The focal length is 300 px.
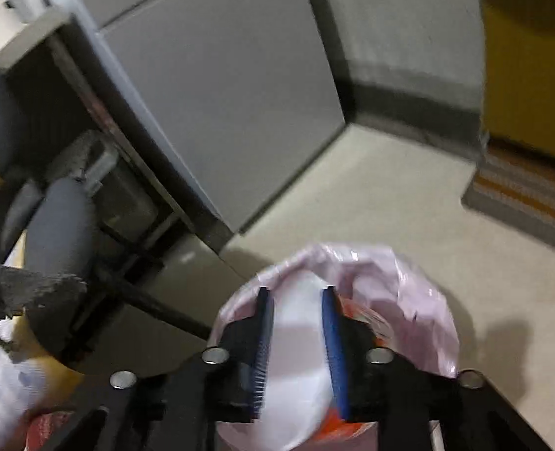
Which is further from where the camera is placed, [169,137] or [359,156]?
[359,156]

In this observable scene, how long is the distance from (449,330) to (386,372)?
0.24 meters

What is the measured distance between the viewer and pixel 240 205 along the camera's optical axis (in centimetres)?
77.9

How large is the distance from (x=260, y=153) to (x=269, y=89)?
0.16 metres

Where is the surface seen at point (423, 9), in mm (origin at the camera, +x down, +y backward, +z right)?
(-513, -525, 339)

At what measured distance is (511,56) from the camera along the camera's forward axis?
41.2cm

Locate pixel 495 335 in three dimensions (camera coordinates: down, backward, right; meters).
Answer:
(0.212, -0.443, 0.411)

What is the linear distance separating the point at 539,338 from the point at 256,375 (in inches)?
24.66

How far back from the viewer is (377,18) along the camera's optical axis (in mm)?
634

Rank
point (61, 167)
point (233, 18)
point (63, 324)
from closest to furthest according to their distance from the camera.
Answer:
point (63, 324)
point (233, 18)
point (61, 167)

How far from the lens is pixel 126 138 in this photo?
64.7 centimetres

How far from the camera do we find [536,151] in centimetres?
59.4

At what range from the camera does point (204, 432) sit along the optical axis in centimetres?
5.1

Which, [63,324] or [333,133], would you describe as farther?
[333,133]

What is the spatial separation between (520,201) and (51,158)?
1.39m

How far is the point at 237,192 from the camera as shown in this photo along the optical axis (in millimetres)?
751

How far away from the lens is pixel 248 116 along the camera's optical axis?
678 millimetres
